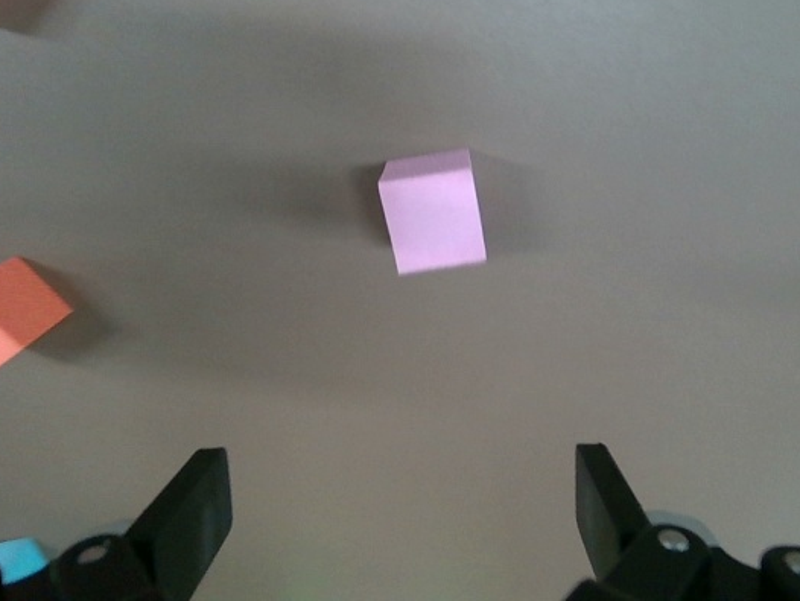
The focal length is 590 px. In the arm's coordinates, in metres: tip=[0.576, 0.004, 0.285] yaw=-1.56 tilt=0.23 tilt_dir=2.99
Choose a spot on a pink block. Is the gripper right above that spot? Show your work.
Pink block: pixel (428, 190)
Where the gripper would land: (435, 213)
Offset right in the picture: about -0.004 m
Offset up in the picture: about 0.014 m
Picture right, in the arm's axes = (cos(yaw), sin(yaw)) = (cos(-1.56), sin(-1.56)) = (0.011, -1.000)
Picture up, in the arm's axes = (-sin(yaw), cos(yaw)) = (1.000, 0.011)
Move = offset right * picture right + offset up * picture up = -0.004 * (0.011, -1.000) + 0.014 * (1.000, 0.011) = (0.014, 0.004) m
Target = tip + move = (0.576, 0.004) + (0.014, 0.004) = (0.590, 0.008) m
Distance to move = sqrt(0.014^2 + 0.004^2) = 0.015 m
Lined up (within 0.02 m)? 0.015 < 0.02, so yes
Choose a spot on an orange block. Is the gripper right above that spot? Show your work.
Orange block: pixel (5, 308)
Where the gripper would land: (435, 213)
Offset right in the picture: about -0.316 m
Offset up in the picture: about -0.079 m
Picture right, in the arm's axes = (cos(yaw), sin(yaw)) = (cos(-1.56), sin(-1.56)) = (0.011, -1.000)
Picture up, in the arm's axes = (-sin(yaw), cos(yaw)) = (1.000, 0.011)
Move = offset right * picture right + offset up * picture up = -0.316 * (0.011, -1.000) + (-0.079) * (1.000, 0.011) = (-0.082, 0.315) m
Target = tip + move = (0.576, 0.004) + (-0.082, 0.315) = (0.494, 0.319) m
Distance to move = sqrt((-0.082)^2 + 0.315^2) = 0.325 m
Lined up (within 0.02 m)? 0.325 >= 0.02, so no
